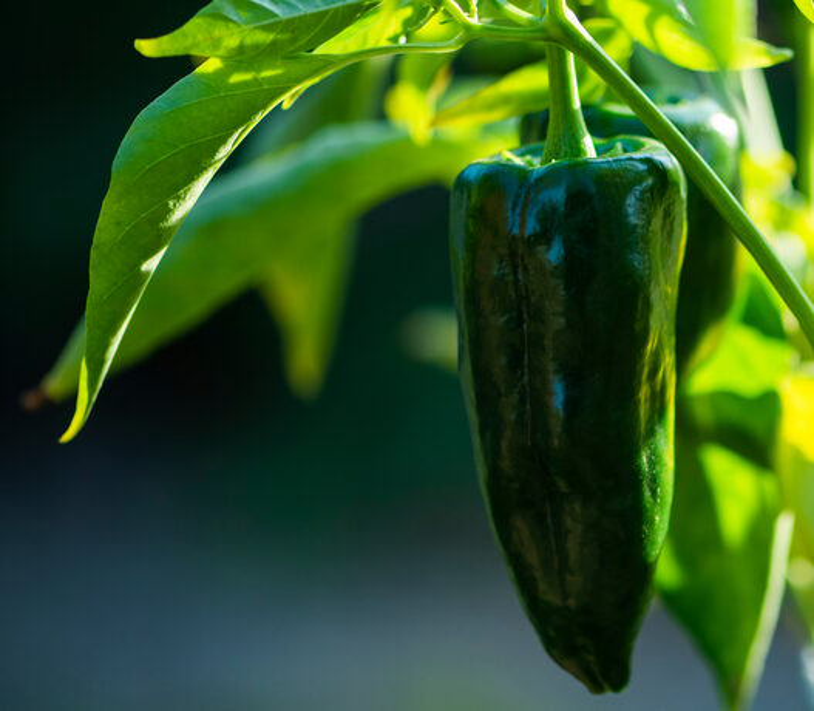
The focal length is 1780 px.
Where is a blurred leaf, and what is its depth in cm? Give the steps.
Location: (278, 226)
Opposite edges: (42, 384), (505, 133)
Size in pixels = √((505 − 42)² + (384 − 133)²) = 527 px
Actual size ≈ 13.9 cm
Distance = focal length × actual size ÷ size in pixels = 1780 × 13.9 ÷ 527 = 46.9 cm
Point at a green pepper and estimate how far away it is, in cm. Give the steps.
Location: (572, 379)
Opposite edges: (563, 161), (590, 690)
Size in pixels = √((590 − 563)² + (690 − 161)²) = 530 px
Actual size ≈ 10.2 cm
Distance = focal length × actual size ÷ size in pixels = 1780 × 10.2 ÷ 530 = 34.3 cm
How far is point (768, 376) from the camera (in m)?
0.391
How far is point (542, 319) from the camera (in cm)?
34.1
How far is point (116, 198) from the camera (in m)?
0.321
